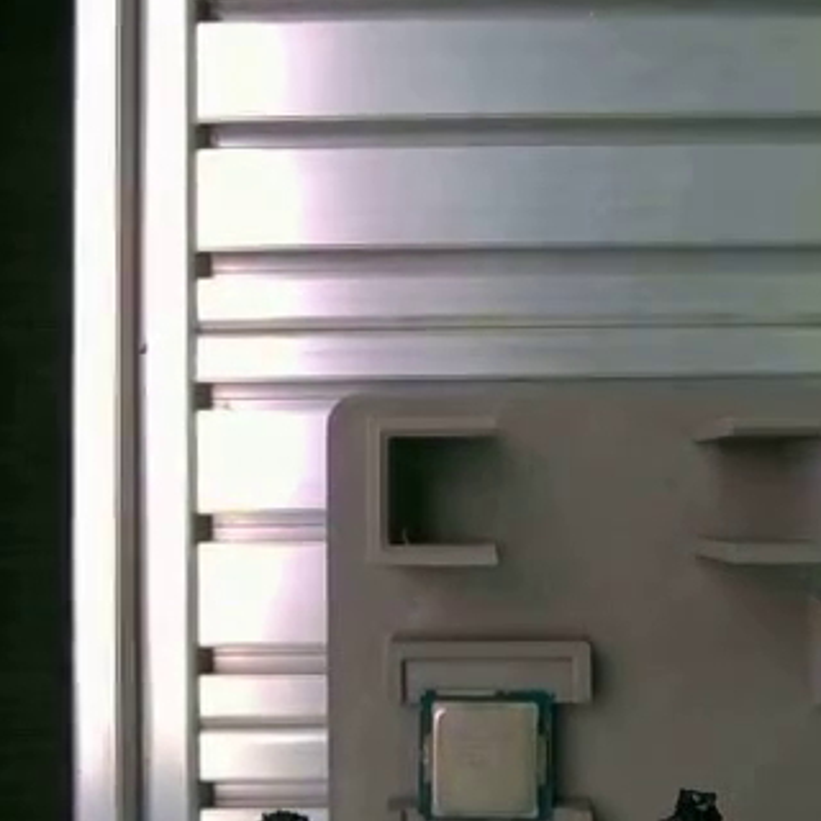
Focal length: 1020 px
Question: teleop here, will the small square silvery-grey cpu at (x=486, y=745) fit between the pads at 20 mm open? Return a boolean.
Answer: false

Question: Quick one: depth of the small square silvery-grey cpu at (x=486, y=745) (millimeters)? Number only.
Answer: 285

